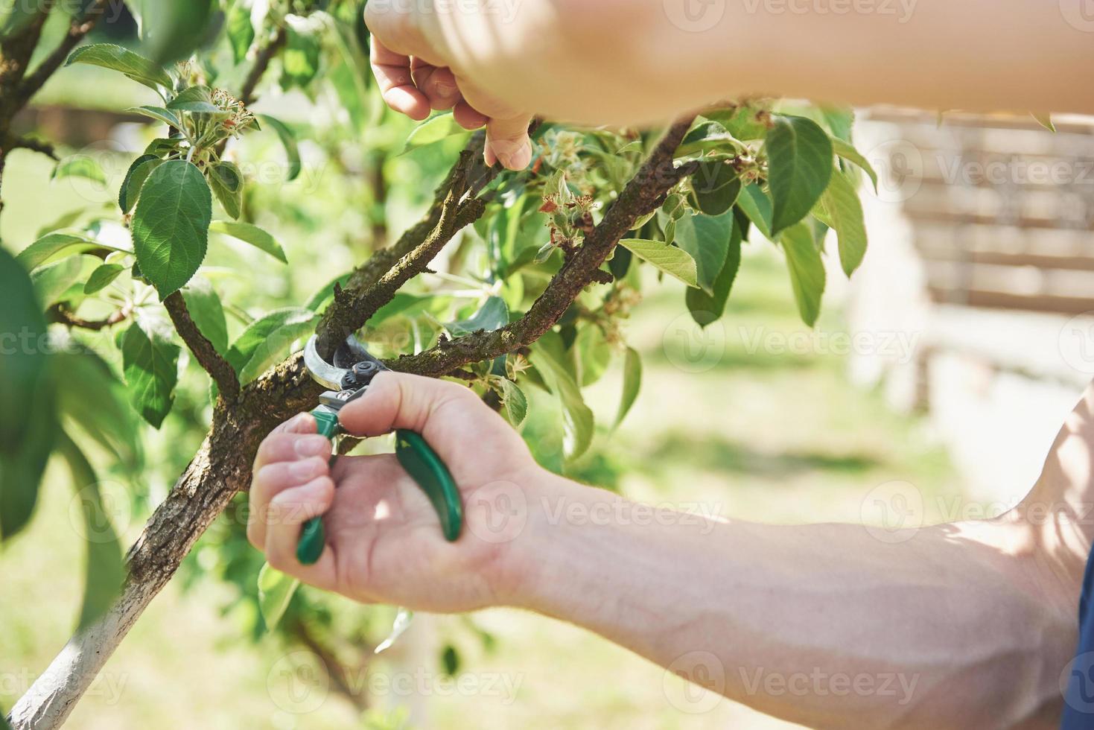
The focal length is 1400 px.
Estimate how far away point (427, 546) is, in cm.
53.3
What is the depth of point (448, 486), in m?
0.537
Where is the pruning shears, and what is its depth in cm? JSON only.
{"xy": [406, 442], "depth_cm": 55.1}
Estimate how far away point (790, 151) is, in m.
0.504
